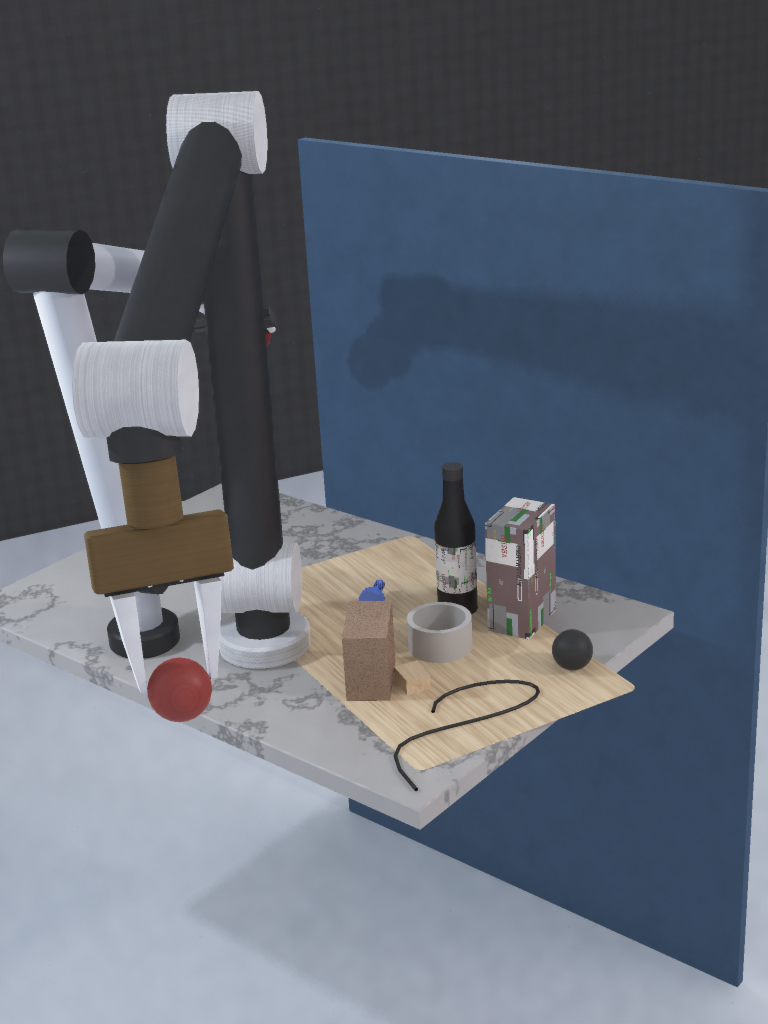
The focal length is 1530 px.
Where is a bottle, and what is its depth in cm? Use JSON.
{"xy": [455, 543], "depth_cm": 221.8}
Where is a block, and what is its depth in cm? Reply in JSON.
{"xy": [412, 677], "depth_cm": 207.5}
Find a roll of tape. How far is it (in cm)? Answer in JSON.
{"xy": [439, 632], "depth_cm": 213.3}
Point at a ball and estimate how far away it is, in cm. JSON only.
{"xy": [572, 649], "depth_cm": 208.0}
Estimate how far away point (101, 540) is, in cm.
159.8
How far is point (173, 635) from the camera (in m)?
2.223
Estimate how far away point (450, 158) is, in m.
2.540
